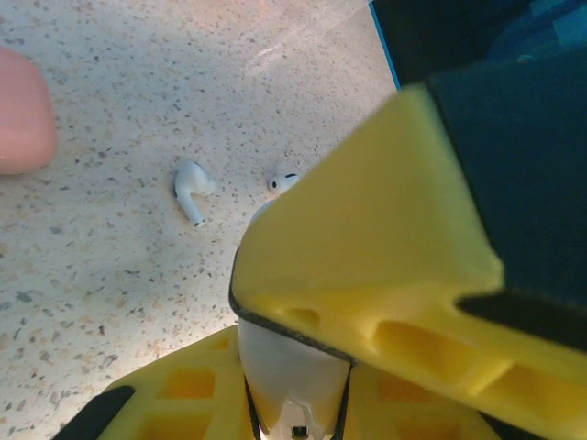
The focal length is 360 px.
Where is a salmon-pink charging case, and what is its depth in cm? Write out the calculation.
Pixel: (27, 121)
Edge pixels: (28, 61), (28, 171)
Size in the image = 171 - 61 = 110 px
Actual size ≈ 3.9 cm
Depth = focal length * actual size / size in the image = 360 * 3.9 / 110 = 12.8 cm
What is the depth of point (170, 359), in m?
0.071
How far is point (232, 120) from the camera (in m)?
0.238
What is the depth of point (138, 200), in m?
0.166
